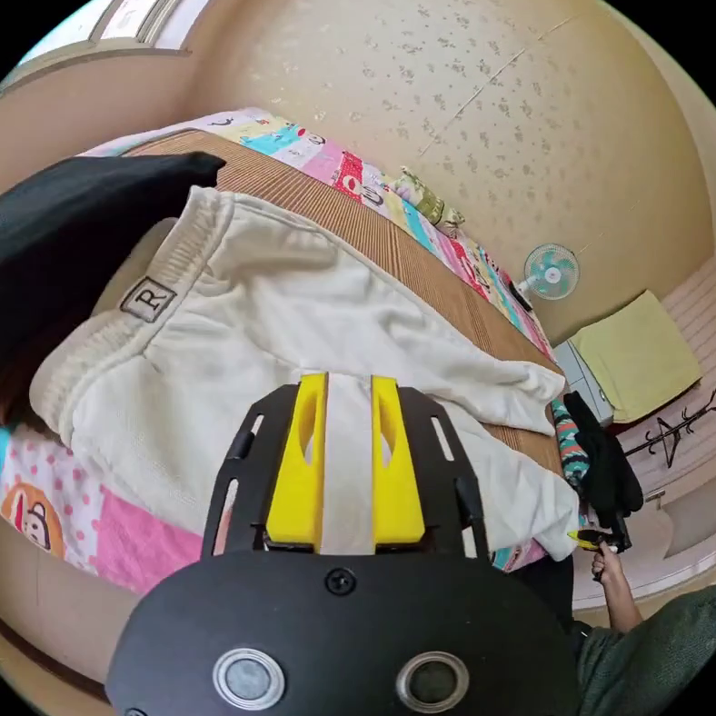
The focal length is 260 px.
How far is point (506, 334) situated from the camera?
1025 millimetres

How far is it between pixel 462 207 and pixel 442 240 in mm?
532

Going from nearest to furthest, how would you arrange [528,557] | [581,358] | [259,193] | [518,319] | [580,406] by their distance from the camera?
[528,557], [259,193], [580,406], [518,319], [581,358]

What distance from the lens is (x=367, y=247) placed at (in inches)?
26.86

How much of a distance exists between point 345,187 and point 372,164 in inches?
30.75

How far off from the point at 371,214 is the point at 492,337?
63.4 centimetres

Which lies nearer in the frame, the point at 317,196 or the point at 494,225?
the point at 317,196

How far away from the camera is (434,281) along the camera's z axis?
32.81 inches

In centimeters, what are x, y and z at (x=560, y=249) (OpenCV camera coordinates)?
(139.1, -78.2, 136.7)

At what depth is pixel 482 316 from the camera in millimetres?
941

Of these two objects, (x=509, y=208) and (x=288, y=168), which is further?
(x=509, y=208)

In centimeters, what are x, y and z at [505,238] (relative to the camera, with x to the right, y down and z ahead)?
(111.8, -92.9, 166.2)

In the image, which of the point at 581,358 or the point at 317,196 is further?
the point at 581,358

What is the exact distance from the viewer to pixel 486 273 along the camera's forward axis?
146.4 cm

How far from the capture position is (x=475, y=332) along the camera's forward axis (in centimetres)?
80.6

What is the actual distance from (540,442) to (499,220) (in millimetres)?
1610

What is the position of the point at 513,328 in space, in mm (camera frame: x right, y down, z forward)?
(790, -162, 1164)

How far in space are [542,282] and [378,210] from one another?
4.661 ft

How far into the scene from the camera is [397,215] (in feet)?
3.386

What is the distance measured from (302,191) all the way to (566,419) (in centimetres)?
129.1

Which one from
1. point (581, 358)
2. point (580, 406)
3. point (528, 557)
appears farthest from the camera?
point (581, 358)

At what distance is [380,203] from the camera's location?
994 millimetres

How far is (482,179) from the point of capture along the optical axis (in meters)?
1.378
